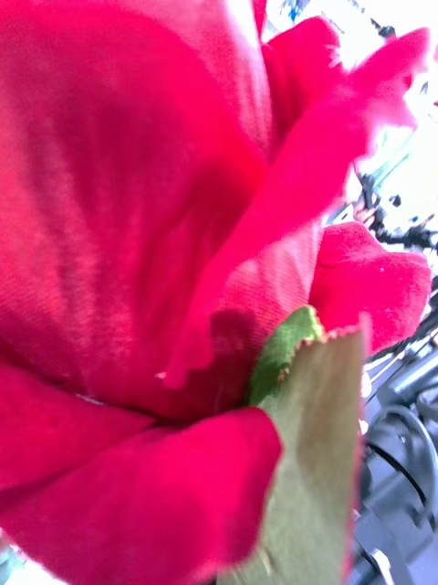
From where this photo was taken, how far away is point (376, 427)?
297 millimetres
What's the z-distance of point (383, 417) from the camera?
305 millimetres
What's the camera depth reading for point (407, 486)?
252 millimetres
